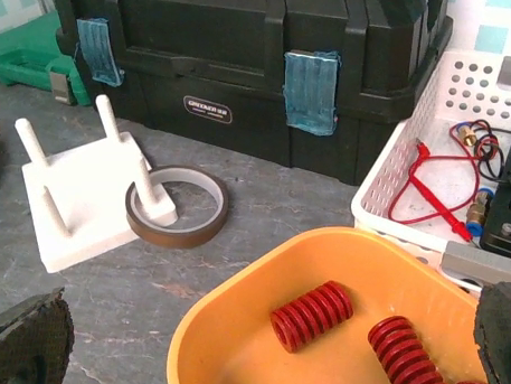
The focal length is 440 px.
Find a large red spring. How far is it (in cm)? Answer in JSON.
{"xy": [418, 382], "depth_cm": 24.8}
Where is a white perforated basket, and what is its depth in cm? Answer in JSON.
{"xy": [463, 91], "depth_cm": 47.7}
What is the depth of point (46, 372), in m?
0.087
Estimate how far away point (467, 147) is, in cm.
45.6
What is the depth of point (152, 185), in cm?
42.3
